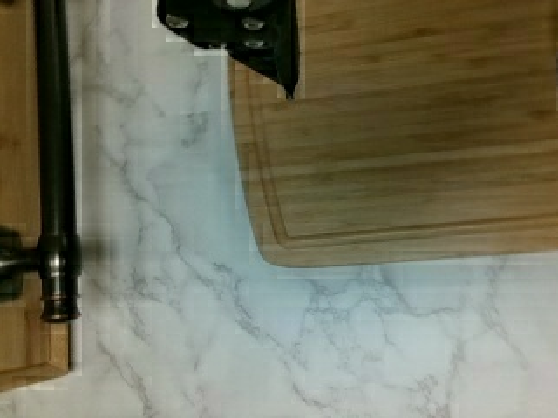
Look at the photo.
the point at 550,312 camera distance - 37.0 cm
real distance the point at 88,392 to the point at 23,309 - 9.1 cm
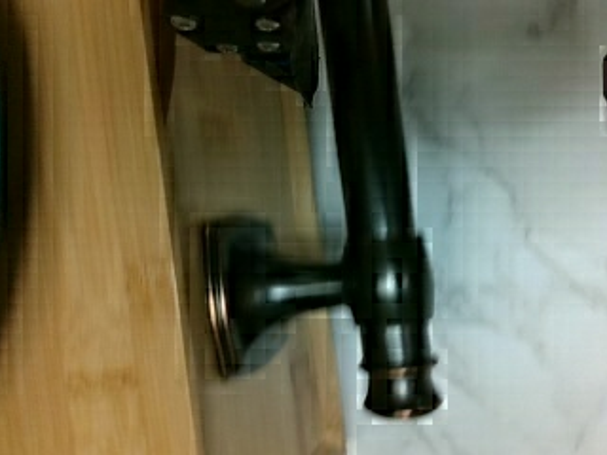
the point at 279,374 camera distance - 21.5 cm
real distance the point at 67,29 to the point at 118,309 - 7.3 cm
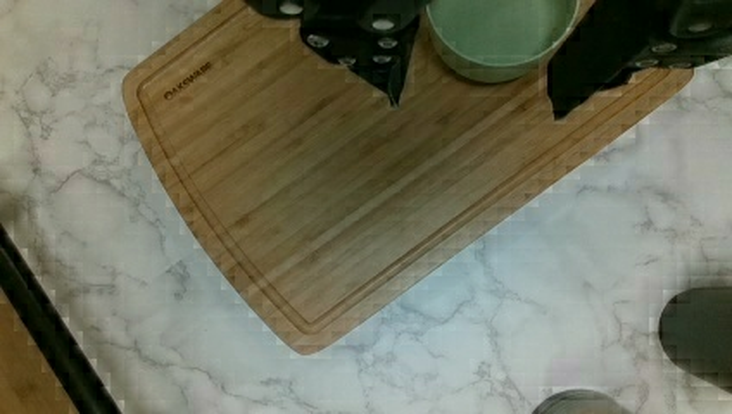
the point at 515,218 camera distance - 44.6 cm
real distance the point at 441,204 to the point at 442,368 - 13.5 cm
